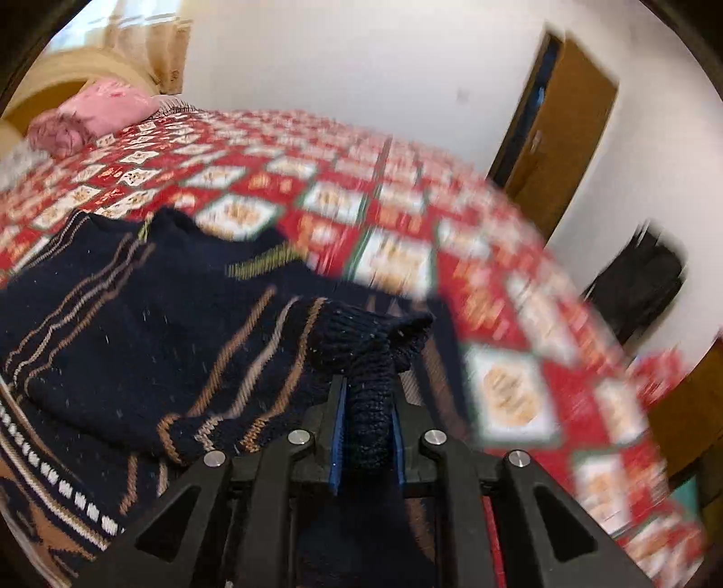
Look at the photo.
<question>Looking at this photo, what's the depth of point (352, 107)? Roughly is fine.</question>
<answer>Close to 164 centimetres.</answer>
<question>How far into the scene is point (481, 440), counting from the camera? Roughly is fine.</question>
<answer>Somewhere near 15 centimetres.</answer>
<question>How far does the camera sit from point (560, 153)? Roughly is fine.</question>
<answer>That's 149 centimetres.</answer>
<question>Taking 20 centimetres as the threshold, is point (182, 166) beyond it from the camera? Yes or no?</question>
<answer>Yes.</answer>
